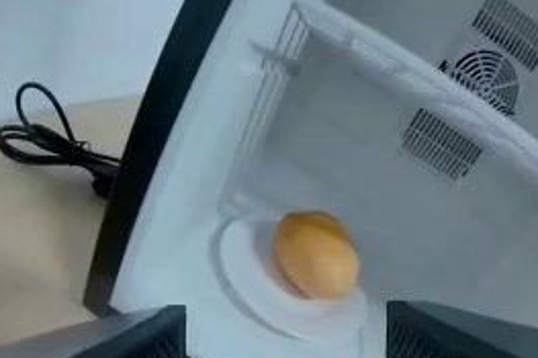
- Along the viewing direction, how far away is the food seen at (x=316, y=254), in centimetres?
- 25.2 cm.
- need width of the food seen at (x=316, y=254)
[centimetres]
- 7.1 cm.
